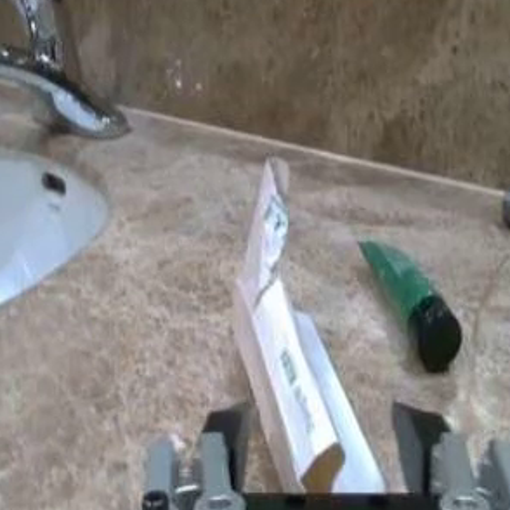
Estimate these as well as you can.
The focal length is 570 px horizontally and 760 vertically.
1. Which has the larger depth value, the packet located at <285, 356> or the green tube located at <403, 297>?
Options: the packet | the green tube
the green tube
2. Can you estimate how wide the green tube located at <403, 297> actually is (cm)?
2.1 cm
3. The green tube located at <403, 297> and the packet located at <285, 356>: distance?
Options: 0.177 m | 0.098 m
0.098 m
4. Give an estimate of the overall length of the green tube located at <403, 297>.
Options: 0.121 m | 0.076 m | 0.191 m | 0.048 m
0.076 m
